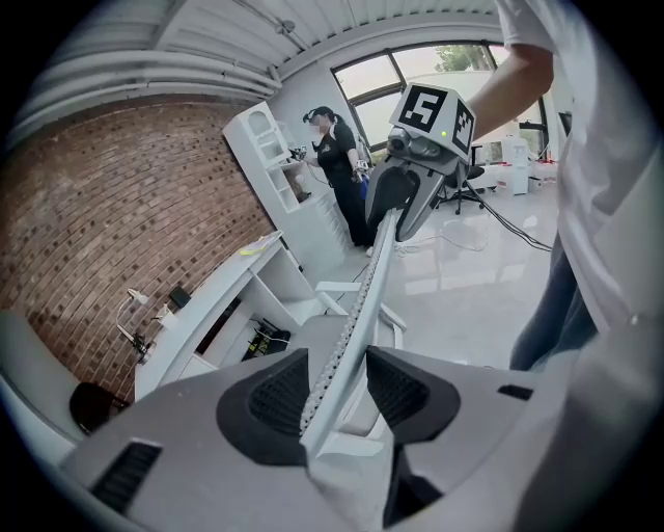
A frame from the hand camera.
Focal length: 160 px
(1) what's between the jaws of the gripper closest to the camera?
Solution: it's on a long white bar with a bumpy, beaded-looking strip along it.
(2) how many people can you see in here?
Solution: two people
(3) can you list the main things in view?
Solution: brick wall, white desk, tall white cabinet, windows, two people, two grippers
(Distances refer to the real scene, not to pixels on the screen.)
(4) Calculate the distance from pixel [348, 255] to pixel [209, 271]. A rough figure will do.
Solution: roughly 1497 millimetres
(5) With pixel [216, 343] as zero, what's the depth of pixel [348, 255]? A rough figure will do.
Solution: 1042 millimetres farther.
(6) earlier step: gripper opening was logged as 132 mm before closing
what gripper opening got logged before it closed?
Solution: 132 mm
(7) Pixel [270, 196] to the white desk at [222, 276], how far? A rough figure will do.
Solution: Around 1062 millimetres.
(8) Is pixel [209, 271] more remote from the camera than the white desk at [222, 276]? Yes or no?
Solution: yes
